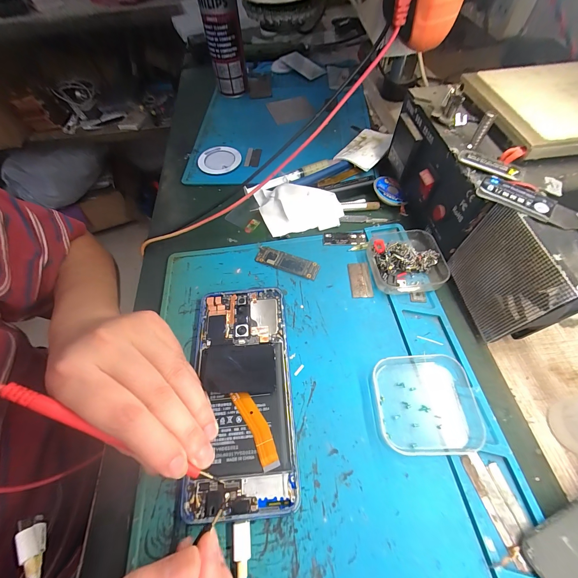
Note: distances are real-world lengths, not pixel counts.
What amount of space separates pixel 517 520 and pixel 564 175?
230 mm

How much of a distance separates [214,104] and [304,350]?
0.43 meters

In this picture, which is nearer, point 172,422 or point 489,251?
point 172,422

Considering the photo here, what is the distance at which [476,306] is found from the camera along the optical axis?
220 millimetres

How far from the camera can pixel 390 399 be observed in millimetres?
198

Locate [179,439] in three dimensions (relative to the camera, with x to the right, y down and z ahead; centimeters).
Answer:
(-6.5, 9.0, 16.0)

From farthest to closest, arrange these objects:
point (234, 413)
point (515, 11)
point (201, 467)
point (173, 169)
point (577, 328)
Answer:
point (515, 11) → point (173, 169) → point (577, 328) → point (234, 413) → point (201, 467)

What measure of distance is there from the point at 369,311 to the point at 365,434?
9.7 cm

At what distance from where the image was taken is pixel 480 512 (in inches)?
6.34

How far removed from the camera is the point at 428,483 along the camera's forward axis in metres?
0.17

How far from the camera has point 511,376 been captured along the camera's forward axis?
0.21 metres

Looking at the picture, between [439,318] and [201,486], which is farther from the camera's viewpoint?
[439,318]

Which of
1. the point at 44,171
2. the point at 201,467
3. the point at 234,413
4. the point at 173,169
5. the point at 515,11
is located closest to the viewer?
the point at 201,467

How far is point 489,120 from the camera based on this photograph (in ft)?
0.63

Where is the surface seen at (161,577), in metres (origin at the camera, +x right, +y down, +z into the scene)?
(-0.055, 0.125, 0.115)

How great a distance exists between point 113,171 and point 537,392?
61.42 inches

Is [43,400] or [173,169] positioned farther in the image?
[173,169]

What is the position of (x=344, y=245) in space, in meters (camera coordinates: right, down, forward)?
(0.057, -0.045, 0.276)

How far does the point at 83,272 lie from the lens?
29.1 cm

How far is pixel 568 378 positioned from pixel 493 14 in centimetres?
60.6

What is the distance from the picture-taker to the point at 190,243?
0.932 ft

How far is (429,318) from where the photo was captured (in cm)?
23.1

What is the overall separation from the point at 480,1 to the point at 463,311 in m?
0.59
